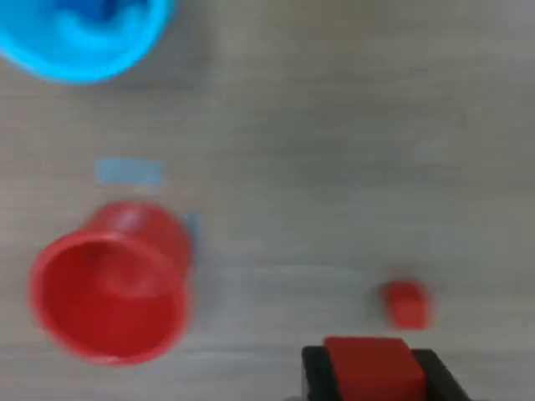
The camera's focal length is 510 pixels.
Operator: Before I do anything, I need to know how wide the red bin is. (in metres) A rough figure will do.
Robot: Width-wise, the red bin comes in at 0.09 m.
